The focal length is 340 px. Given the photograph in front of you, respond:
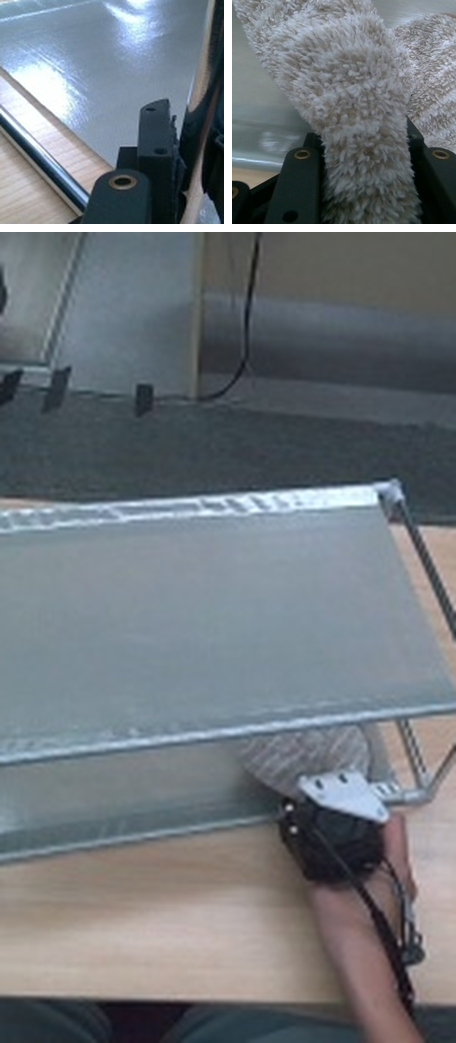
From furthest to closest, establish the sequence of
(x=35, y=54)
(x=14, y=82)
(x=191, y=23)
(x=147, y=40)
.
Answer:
(x=191, y=23) → (x=147, y=40) → (x=35, y=54) → (x=14, y=82)

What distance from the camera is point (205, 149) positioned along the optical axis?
0.085m

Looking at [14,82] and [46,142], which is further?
[14,82]

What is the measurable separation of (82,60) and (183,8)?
5.98 inches

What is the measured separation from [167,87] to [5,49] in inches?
4.97

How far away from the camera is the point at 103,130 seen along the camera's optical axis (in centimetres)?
20.2

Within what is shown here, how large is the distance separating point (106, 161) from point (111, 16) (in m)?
0.191

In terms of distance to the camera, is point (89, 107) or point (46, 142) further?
point (89, 107)

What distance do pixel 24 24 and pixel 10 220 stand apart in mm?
201

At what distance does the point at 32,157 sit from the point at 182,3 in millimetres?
262

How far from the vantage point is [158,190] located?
0.263 ft

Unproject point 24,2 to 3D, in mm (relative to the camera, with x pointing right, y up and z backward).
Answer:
(-79, 101, -334)

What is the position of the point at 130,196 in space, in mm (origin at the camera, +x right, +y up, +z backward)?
(4, -17, -69)

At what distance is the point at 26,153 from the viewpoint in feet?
0.598

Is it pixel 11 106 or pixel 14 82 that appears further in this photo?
pixel 14 82

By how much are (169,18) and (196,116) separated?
0.276 meters

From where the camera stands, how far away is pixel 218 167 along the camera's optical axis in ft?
0.279

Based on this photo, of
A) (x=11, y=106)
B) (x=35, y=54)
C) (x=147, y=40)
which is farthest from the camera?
(x=147, y=40)

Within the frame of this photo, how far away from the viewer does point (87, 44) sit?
0.934 ft

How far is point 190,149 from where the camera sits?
3.39 inches

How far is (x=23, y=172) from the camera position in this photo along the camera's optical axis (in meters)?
0.175

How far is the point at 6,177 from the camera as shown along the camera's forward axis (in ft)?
0.565

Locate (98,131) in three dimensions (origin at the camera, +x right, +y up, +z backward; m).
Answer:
(-0.007, -0.012, -0.201)
